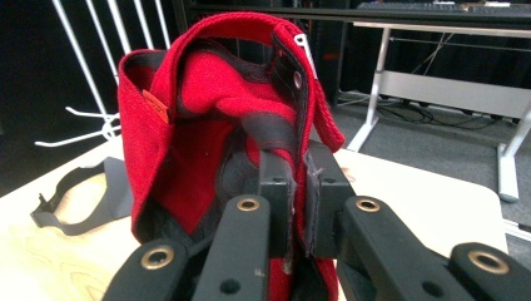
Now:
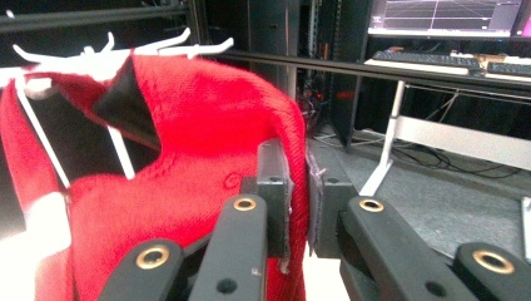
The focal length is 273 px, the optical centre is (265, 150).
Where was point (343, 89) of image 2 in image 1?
[329, 50]
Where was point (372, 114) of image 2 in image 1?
[357, 75]
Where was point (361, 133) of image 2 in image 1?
[347, 94]
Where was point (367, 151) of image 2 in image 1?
[353, 110]
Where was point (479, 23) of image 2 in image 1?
out of view
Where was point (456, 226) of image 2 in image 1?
[438, 172]
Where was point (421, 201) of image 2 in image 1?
[405, 152]
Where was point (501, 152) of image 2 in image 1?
[480, 100]
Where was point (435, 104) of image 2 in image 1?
[418, 59]
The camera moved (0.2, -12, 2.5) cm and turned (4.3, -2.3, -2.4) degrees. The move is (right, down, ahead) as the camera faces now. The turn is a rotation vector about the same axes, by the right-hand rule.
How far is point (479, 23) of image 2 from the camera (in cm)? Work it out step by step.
Same point in image 1: out of view, so can't triangulate
Depth by eye ~ 119.3 cm
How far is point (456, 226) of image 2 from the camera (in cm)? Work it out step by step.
Same point in image 1: (438, 172)
Lens distortion: small
Without the rotation = (438, 172) rotated by (-4.3, 2.3, 2.4) degrees = (454, 201)
Parallax in y = 201 - 226 = -25 px
Pixels from centre = 201 - 150 = 51 px
Depth = (focal length * move down - pixels from centre * move ahead) / parallax = (273 * (-12) - 51 * 2.5) / (-25) = (-3276 - 127.5) / (-25) = -3403.5 / (-25) = 136.1 cm
